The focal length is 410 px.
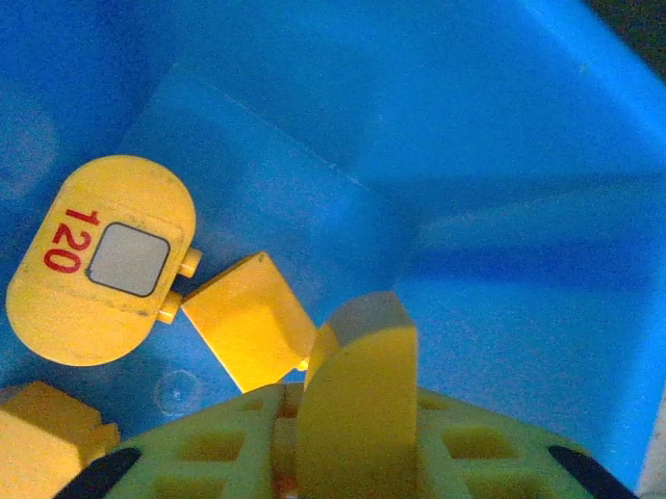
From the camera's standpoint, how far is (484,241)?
14.5cm

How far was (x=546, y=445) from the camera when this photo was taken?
0.06 metres

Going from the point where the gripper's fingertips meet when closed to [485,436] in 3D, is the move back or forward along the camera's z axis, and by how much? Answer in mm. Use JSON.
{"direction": "back", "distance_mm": 23}

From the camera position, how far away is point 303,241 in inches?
6.77

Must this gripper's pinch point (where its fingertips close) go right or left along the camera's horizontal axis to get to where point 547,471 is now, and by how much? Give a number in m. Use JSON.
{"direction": "right", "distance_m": 0.028}

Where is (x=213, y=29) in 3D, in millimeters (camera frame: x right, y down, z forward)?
(-37, -69, 125)

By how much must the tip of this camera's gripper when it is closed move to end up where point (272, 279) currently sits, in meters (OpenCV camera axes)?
(-0.022, -0.026, 0.041)

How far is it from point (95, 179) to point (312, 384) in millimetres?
95

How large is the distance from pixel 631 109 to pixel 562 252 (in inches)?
1.63

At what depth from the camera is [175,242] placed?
12.4 centimetres

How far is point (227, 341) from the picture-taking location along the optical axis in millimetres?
128

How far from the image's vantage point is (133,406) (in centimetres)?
14.7

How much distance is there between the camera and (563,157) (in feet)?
0.34

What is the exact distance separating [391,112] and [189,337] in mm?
108

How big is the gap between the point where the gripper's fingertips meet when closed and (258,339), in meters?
0.05

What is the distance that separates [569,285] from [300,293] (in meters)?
0.10

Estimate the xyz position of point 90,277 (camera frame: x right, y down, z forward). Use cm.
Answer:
(-7.0, 0.7, 11.6)

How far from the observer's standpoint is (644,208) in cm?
9.9

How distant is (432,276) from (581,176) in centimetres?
7.0

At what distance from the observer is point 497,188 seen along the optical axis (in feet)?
0.42

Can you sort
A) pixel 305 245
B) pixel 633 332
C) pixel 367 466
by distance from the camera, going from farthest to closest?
pixel 305 245 > pixel 633 332 > pixel 367 466

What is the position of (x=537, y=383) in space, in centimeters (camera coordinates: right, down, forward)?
(5.1, 3.3, 10.2)

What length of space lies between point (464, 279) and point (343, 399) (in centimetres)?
9.6

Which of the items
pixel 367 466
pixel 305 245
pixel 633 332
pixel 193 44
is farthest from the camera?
pixel 305 245

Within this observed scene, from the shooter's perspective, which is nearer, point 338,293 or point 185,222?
point 185,222

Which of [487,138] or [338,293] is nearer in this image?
[487,138]

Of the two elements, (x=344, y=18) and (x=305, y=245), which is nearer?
(x=344, y=18)
